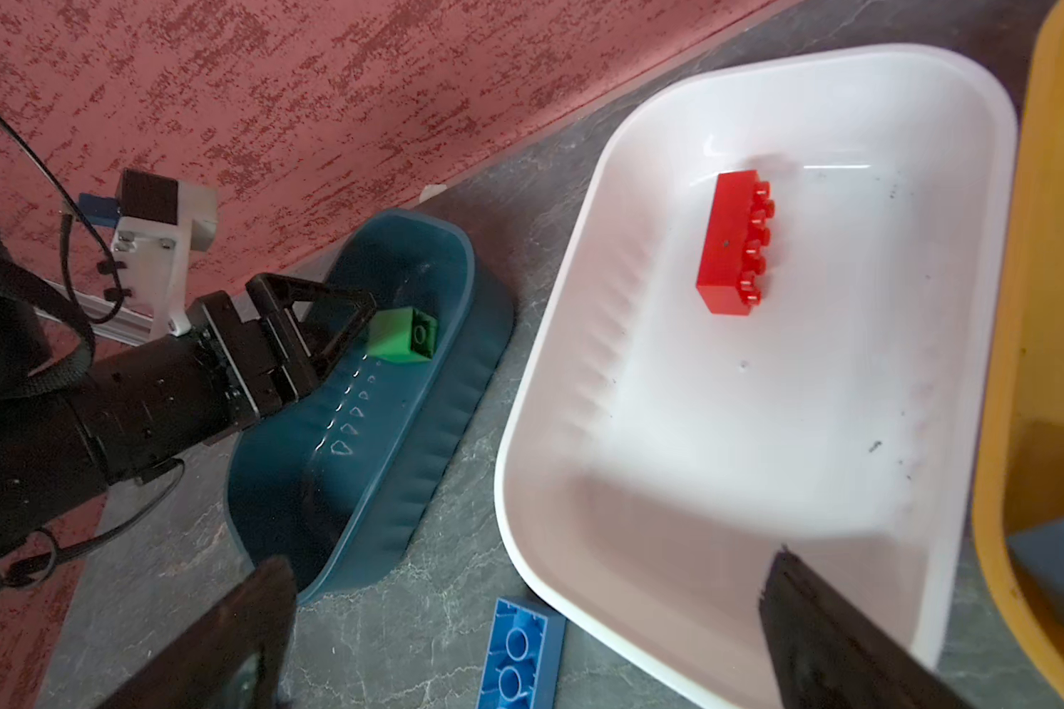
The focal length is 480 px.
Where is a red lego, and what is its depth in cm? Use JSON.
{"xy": [732, 246], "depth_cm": 23.7}
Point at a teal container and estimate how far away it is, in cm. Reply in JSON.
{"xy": [437, 416], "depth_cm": 29.7}
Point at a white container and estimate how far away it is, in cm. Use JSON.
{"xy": [809, 490], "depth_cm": 20.9}
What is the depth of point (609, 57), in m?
0.38
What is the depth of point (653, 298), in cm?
28.6
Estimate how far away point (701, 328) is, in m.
0.26
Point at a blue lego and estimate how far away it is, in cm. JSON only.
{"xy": [515, 674], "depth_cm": 24.0}
